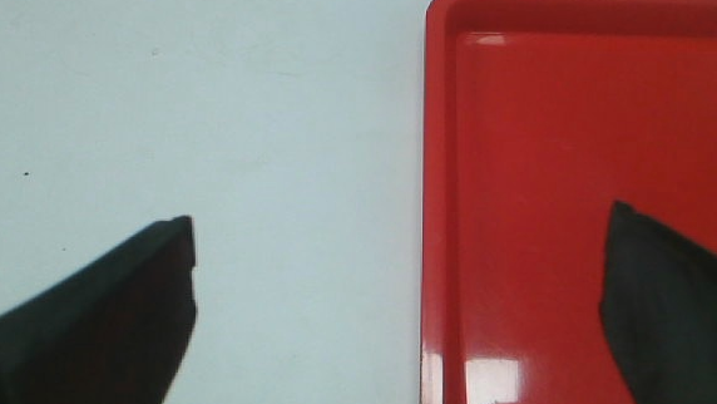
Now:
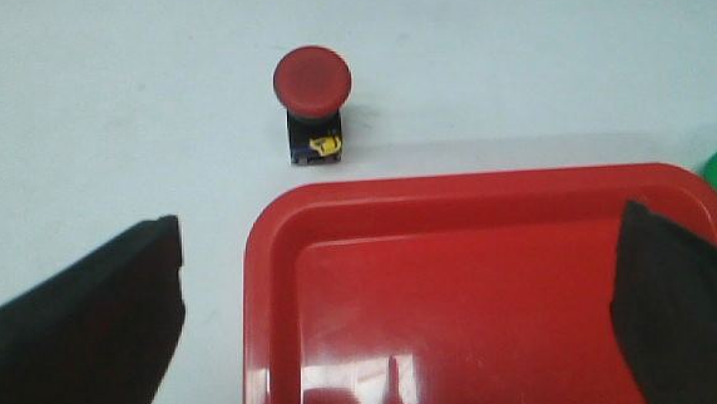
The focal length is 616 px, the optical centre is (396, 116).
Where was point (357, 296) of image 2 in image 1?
[500, 68]
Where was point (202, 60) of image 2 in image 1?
out of view
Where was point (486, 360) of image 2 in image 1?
[598, 117]
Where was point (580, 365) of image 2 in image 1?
[674, 128]
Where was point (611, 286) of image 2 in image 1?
[702, 82]
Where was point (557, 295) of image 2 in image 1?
[657, 84]
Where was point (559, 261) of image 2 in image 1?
[660, 63]
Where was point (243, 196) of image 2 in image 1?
[418, 2]
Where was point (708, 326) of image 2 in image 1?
on the gripper
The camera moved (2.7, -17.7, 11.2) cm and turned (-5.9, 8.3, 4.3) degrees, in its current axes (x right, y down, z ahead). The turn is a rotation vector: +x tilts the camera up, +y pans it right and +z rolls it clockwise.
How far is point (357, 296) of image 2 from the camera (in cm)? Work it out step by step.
In image 1: (500, 68)
Lens distortion: small
Without the rotation = (500, 68) rotated by (5.9, -8.3, -4.3) degrees = (404, 0)
Parallax in y = 0 − 296 = -296 px
Pixels from centre = 0 − 116 = -116 px
Depth = (focal length × move down − pixels from centre × move ahead) ÷ parallax = (616 × (-17.7) − (-116) × 11.2) ÷ (-296) = (-10903.2 − (-1299.2)) ÷ (-296) = -9604 ÷ (-296) = 32.4 cm
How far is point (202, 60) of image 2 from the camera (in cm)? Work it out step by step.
In image 1: out of view, so can't triangulate
Depth ≈ 37.6 cm
